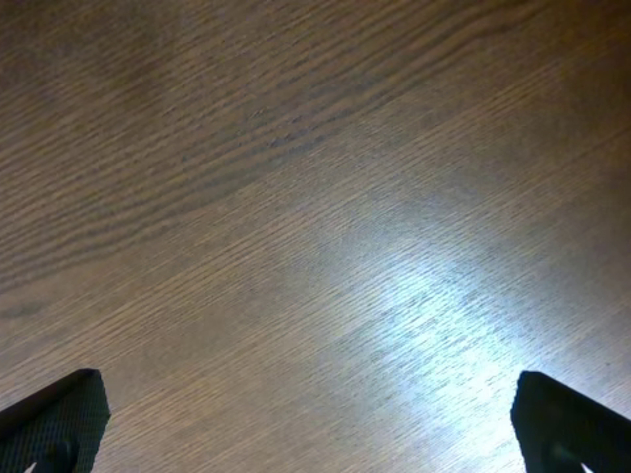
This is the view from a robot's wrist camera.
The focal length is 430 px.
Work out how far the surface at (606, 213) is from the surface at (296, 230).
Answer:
About 188 millimetres.
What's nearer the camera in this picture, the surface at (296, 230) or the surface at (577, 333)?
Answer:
The surface at (296, 230).
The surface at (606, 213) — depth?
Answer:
About 257 millimetres.
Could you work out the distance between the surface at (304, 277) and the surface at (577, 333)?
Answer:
About 187 millimetres.
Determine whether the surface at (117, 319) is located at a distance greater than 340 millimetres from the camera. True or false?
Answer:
False.
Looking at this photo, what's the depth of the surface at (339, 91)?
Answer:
About 204 millimetres.
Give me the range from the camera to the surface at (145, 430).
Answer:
About 231 millimetres.
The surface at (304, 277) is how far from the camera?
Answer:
About 227 millimetres.
